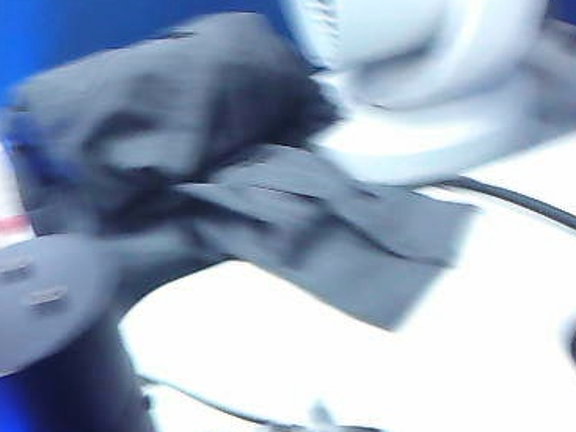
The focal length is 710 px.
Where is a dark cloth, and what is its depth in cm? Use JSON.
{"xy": [159, 146], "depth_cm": 49.9}
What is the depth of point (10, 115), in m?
0.52
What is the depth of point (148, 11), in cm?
67.4
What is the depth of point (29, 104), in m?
0.49
